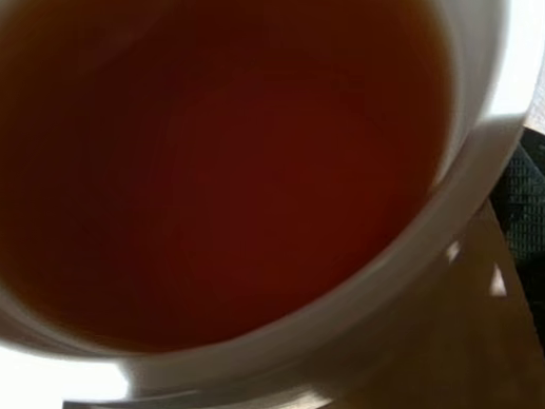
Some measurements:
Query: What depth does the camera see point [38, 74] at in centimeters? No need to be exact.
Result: 9cm
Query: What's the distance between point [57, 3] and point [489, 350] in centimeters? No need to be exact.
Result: 11cm
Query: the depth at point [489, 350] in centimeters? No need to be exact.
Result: 15cm
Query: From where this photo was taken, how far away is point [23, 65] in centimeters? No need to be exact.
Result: 9cm
